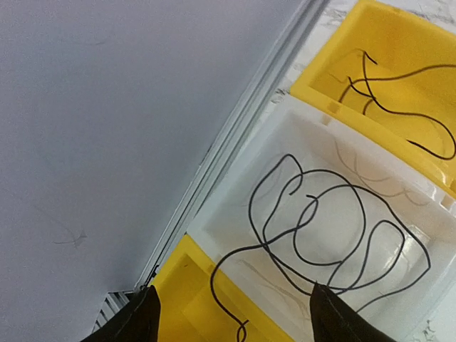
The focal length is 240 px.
Along the image's vertical axis, the white bin @ [300, 131] is displaced from the yellow bin @ [404, 44] in this direction: down.
If the white bin @ [300, 131] were picked up and set down at the yellow bin @ [404, 44], it would have traveled across the image to the right.
